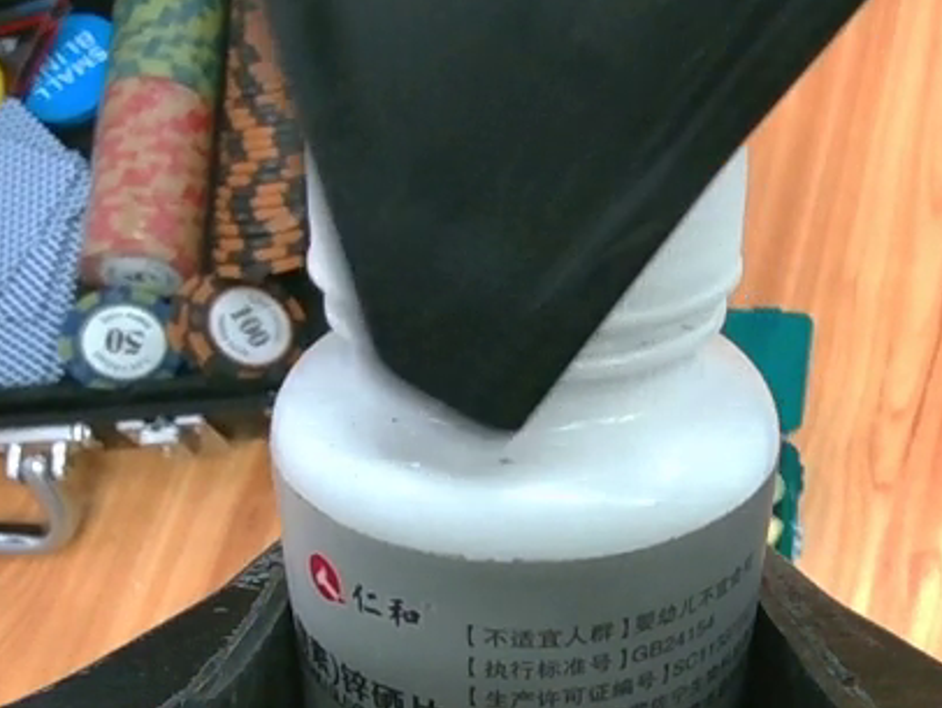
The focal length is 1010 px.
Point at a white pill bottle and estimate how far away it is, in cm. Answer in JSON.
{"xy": [525, 567], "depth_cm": 8.0}
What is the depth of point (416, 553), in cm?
8.1
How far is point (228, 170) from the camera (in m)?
0.34
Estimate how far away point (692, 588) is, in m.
0.09
